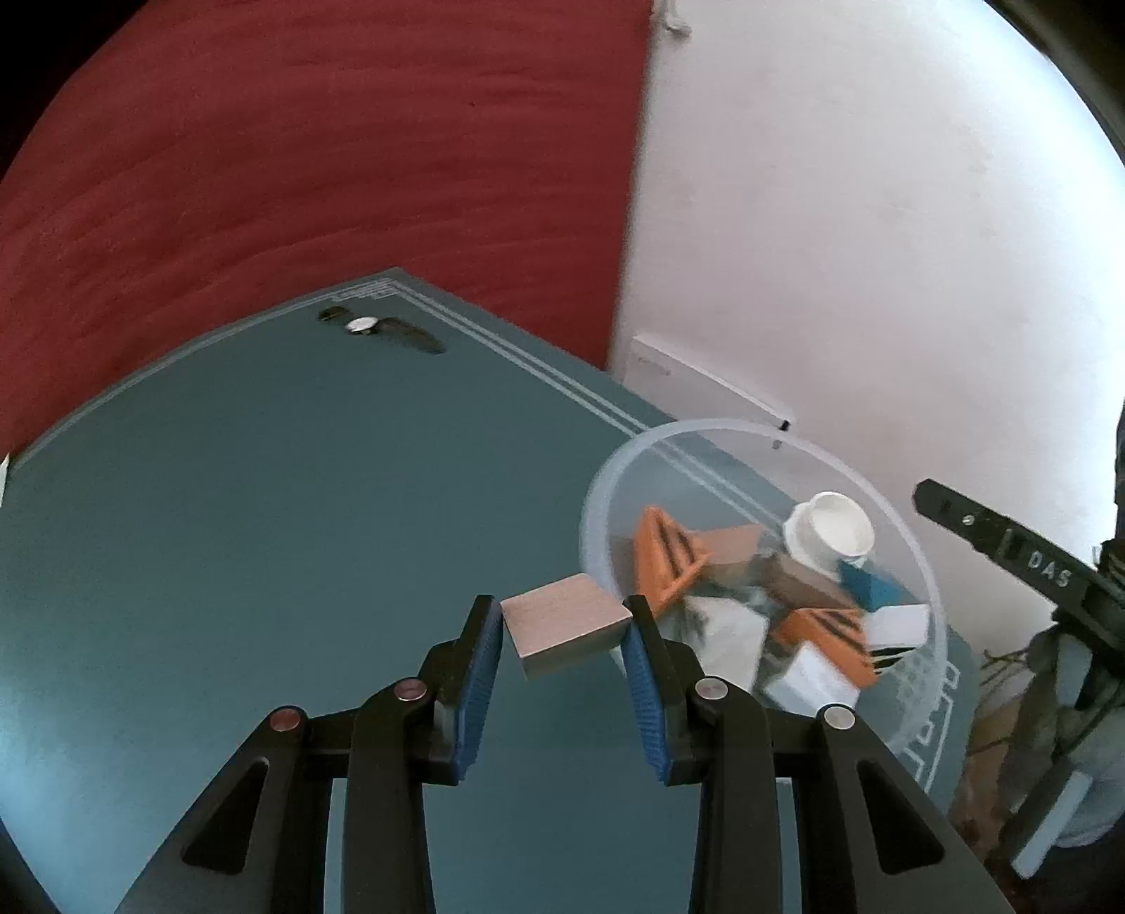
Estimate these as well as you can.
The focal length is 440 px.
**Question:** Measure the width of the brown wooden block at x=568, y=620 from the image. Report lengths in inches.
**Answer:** Edge to edge, the brown wooden block at x=568, y=620 spans 1.2 inches.

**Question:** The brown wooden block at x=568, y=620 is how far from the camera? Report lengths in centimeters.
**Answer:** The range from the camera to the brown wooden block at x=568, y=620 is 11.0 centimeters.

